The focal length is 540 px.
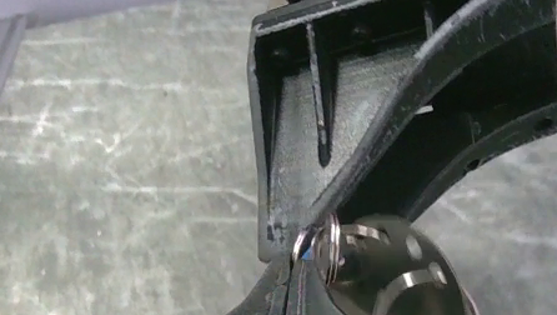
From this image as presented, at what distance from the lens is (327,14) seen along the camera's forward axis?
7.18 inches

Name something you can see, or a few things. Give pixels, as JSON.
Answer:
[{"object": "silvery plate", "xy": [415, 295]}]

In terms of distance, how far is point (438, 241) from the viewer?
1.113ft

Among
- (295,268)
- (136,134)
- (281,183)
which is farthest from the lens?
(136,134)

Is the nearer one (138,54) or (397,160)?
(397,160)

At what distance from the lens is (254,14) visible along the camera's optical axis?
60.7 centimetres

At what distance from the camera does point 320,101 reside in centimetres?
17.9

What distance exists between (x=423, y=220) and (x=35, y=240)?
10.86 inches

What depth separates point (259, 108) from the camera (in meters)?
0.190

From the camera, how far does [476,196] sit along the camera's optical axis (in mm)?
362

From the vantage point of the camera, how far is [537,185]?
1.181ft

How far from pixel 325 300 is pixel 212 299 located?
24.0 cm

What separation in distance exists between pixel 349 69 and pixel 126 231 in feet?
0.840

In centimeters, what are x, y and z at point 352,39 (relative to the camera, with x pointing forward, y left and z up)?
(18.7, -2.6, 4.0)

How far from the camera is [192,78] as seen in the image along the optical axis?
528 mm

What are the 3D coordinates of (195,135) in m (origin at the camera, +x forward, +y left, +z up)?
(0.461, 0.068, 0.017)

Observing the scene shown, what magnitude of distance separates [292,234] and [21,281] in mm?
278

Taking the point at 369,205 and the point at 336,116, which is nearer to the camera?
the point at 336,116
